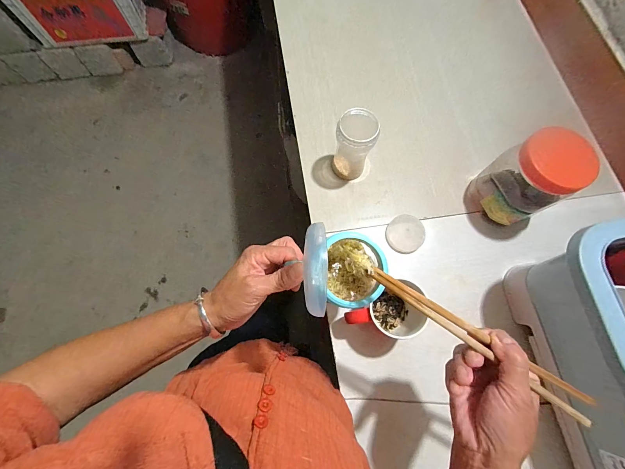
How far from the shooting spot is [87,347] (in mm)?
276

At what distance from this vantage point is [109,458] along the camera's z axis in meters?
0.17

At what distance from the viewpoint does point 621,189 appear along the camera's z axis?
52.1cm

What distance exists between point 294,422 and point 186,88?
170.9 centimetres

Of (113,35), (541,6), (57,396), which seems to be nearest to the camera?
(57,396)

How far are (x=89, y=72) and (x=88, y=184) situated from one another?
621mm

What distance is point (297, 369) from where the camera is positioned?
0.39 m

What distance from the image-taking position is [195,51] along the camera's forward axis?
1533 mm

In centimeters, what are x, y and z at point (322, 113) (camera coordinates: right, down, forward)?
(1.9, -23.5, 56.0)

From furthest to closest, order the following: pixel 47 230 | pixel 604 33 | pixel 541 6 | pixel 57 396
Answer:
pixel 47 230 → pixel 541 6 → pixel 604 33 → pixel 57 396

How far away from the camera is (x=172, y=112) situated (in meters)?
1.47

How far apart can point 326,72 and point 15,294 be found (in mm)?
1505

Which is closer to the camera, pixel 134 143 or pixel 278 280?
pixel 278 280

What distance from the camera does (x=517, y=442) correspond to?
0.23 metres

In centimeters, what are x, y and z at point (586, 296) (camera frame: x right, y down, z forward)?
(29.6, 6.7, 31.1)

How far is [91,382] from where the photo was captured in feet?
0.87

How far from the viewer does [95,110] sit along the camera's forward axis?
1468 mm

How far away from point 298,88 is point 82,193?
49.58 inches

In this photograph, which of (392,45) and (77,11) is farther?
(77,11)

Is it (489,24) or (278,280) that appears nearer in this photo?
(278,280)

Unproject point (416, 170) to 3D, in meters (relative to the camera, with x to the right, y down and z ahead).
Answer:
(0.191, -0.117, 0.526)

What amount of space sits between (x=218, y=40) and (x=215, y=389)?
67.22 inches

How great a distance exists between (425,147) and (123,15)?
5.016 ft
